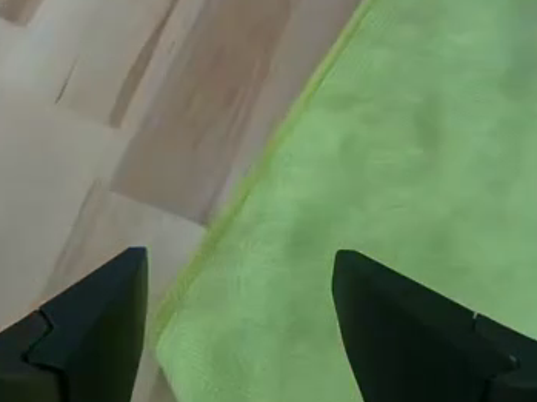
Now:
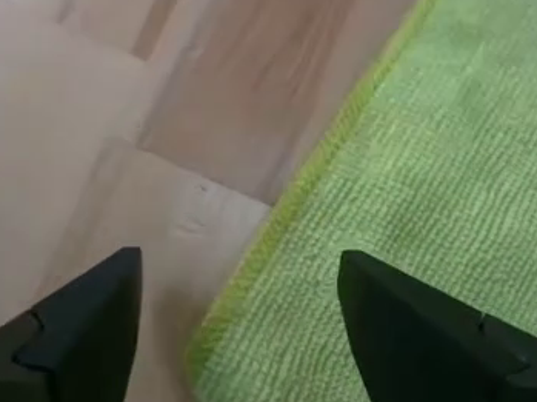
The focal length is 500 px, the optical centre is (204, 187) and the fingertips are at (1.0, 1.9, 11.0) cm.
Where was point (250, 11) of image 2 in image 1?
[191, 90]
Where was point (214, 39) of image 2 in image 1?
[165, 111]
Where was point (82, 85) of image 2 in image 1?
[71, 148]
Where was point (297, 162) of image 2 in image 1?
[226, 196]
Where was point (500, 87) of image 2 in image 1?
[369, 138]
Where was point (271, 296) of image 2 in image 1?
[205, 289]
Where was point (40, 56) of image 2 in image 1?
[42, 128]
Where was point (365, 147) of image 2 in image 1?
[274, 182]
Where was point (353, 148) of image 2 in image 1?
[265, 183]
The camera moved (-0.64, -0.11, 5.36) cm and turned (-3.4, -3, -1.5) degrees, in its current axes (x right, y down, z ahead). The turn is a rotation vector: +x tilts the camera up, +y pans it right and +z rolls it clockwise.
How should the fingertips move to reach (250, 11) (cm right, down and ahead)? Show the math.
Match in image 1: (191, 90)
Lens distortion: small
Corrected for the turn = (191, 90) rotated by (3.4, 3, 1.5) degrees = (220, 59)
Disparity in y = 59 − 11 = 48 px
Pixels from centre = 59 − 187 = -128 px
Depth = (focal length × move down − pixels from centre × move ahead) / disparity = (500 × (-0.11) − (-128) × 5.36) / 48 = (-55 − (-686.08)) / 48 = 631.08 / 48 = 13.1 cm
Right of the camera = (x − centre x) × depth / focal length = (250 − 204) × 13.1 / 500 = 1.2 cm
Down from the camera = (y − centre y) × depth / focal length = (11 − 187) × 13.1 / 500 = -4.6 cm
From the fingertips = (right, down, depth) − fingertips = (1.2, -4.6, 13.1) − (1.0, 1.9, 11.0) = (0.2, -6.5, 2.1) cm
If I closed now, would that point be between the fingertips? no
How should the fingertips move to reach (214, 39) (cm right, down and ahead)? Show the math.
Match in image 1: (165, 111)
Lens distortion: small
Corrected for the turn = (165, 111) rotated by (3.4, 3, 1.5) degrees = (193, 80)
Disparity in y = 80 − 39 = 41 px
Pixels from centre = 80 − 187 = -107 px
Depth = (focal length × move down − pixels from centre × move ahead) / disparity = (500 × (-0.11) − (-107) × 5.36) / 41 = (-55 − (-573.52)) / 41 = 518.52 / 41 = 12.6 cm
Right of the camera = (x − centre x) × depth / focal length = (214 − 204) × 12.6 / 500 = 0.3 cm
Down from the camera = (y − centre y) × depth / focal length = (39 − 187) × 12.6 / 500 = -3.7 cm
From the fingertips = (right, down, depth) − fingertips = (0.3, -3.7, 12.6) − (1.0, 1.9, 11.0) = (-0.7, -5.6, 1.6) cm
If I closed now, would that point be between the fingertips? no
